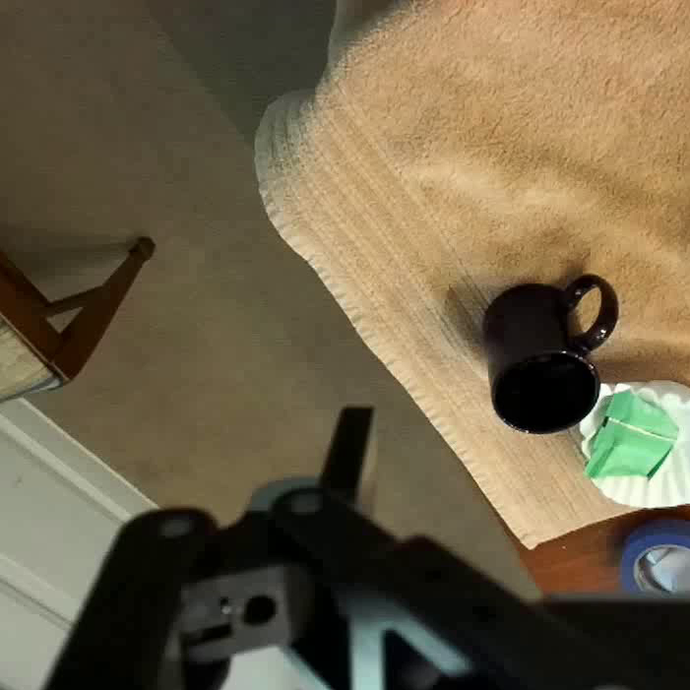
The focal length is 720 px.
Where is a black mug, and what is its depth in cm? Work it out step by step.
Position in the image: (545, 380)
Endpoints: (544, 285), (566, 428)
Apparent size = √((566 − 544)² + (428 − 285)²) = 145 px
Physical size ≈ 11.6 cm
Depth = focal length × physical size / apparent size = 720 × 11.6 / 145 = 57.6 cm
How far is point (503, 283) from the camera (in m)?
0.591
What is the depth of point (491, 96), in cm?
50.2
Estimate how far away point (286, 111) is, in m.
0.541
